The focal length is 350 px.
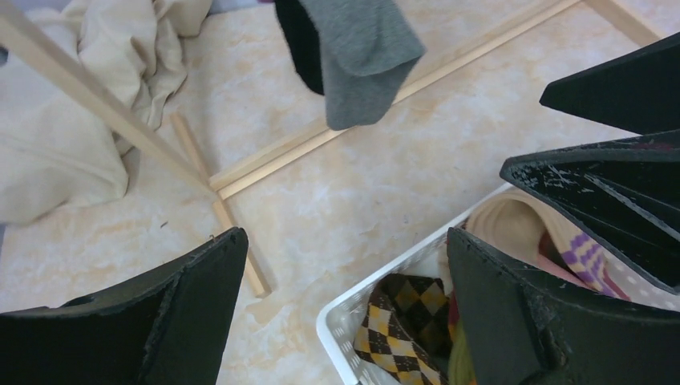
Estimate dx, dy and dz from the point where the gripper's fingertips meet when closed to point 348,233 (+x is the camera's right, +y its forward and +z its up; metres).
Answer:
(0.003, 0.256, -0.029)

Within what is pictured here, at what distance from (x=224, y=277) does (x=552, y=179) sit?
0.139 meters

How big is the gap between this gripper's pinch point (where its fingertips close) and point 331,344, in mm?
174

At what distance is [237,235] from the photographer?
13.8 centimetres

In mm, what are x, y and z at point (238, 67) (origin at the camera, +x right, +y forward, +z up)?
(-157, 506, 183)

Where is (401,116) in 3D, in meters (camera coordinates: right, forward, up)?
(0.073, 0.455, 0.100)

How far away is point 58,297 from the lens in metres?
0.404

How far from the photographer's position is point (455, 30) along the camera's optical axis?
50.0 centimetres

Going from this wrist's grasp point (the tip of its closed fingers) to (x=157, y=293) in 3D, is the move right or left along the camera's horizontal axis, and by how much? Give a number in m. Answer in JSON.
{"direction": "left", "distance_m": 0.044}

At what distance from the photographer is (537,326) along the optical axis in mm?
79

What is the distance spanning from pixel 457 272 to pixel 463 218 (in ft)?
0.627

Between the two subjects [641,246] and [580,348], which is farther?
[641,246]

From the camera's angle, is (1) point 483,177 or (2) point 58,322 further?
(1) point 483,177

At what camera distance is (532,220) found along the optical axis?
312mm

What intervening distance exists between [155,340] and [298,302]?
1.034 feet

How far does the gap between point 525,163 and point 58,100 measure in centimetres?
45.4

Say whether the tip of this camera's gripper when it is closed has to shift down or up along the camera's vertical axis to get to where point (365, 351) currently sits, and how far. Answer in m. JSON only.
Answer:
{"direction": "down", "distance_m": 0.134}

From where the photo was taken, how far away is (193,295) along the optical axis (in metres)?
0.098

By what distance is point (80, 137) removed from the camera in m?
0.379

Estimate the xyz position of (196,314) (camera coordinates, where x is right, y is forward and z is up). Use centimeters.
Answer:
(-4.3, 10.0, -3.5)

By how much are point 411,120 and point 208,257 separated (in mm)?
383

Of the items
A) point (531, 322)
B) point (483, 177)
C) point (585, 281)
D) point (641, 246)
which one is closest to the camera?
point (531, 322)

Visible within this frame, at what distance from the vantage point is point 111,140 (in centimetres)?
40.5

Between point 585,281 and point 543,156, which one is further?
point 585,281

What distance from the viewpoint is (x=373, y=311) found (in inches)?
12.55

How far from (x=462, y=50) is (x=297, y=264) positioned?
342 mm

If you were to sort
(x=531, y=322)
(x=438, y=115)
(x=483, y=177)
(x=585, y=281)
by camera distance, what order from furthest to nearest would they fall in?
1. (x=438, y=115)
2. (x=483, y=177)
3. (x=585, y=281)
4. (x=531, y=322)
